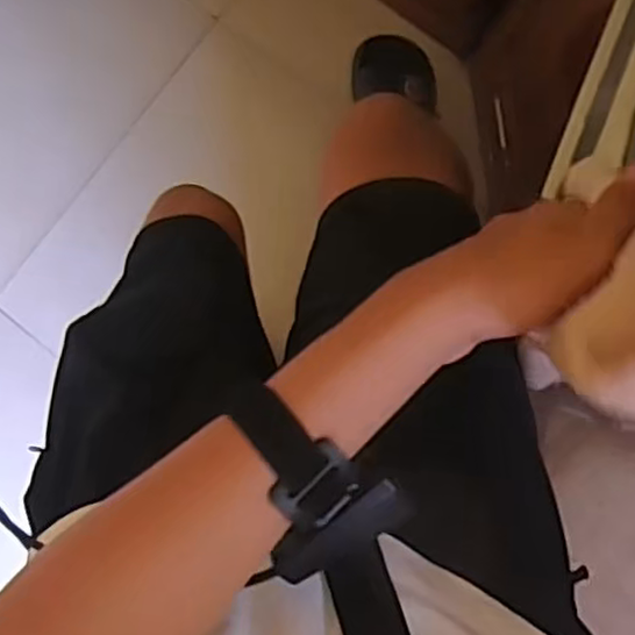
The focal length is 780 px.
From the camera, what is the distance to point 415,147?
0.58 metres

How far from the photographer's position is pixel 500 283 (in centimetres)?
34.1

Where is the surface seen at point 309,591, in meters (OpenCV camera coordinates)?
(-0.006, 0.137, 0.403)

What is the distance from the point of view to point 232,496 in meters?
0.34

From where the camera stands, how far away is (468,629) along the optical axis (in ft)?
1.34

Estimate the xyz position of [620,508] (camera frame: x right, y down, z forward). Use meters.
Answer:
(0.211, 0.135, 0.597)

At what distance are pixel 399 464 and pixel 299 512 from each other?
0.16 m

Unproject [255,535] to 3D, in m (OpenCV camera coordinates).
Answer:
(-0.028, 0.094, 0.345)

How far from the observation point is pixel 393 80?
107.6 cm

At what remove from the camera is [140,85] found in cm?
186.3

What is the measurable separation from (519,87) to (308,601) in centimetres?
83.6

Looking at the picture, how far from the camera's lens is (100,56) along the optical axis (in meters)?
1.75

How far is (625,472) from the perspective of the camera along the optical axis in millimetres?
598

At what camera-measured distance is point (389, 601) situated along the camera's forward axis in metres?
0.41
